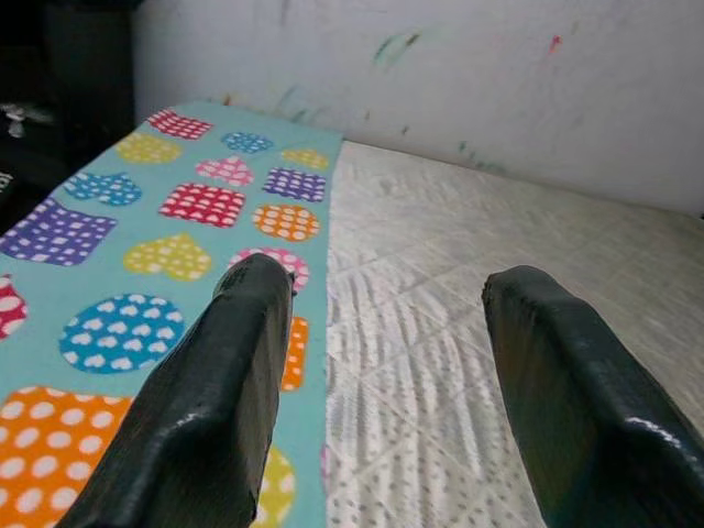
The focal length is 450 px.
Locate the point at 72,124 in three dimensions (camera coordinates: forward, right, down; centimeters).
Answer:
(102.1, -64.2, -31.3)

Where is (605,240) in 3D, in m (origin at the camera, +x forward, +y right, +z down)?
(1.155, 0.657, -0.054)

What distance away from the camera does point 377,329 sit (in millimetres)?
663

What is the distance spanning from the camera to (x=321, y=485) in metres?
0.445

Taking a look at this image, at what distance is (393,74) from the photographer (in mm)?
1277

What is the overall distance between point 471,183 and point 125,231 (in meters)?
0.916

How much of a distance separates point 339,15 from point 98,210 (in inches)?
32.65

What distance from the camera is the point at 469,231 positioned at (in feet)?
3.310

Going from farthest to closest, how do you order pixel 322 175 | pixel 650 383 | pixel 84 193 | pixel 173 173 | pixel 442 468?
pixel 322 175
pixel 173 173
pixel 84 193
pixel 442 468
pixel 650 383

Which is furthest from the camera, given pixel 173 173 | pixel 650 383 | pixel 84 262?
pixel 173 173

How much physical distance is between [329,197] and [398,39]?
55.9 cm

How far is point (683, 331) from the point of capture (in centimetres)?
85.9

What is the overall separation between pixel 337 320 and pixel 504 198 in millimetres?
773

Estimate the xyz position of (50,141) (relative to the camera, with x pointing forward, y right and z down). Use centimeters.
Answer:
(101.2, -68.6, -27.2)

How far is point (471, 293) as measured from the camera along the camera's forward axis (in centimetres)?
79.9

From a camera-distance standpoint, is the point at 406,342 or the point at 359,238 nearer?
the point at 406,342

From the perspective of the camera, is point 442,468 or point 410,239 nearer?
point 442,468

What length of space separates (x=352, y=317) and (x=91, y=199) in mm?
500

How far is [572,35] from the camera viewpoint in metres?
1.223

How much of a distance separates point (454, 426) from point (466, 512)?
0.104 metres

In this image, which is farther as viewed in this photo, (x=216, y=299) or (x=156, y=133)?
(x=156, y=133)

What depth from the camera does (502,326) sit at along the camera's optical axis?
9.4 centimetres

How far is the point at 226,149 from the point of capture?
1058mm
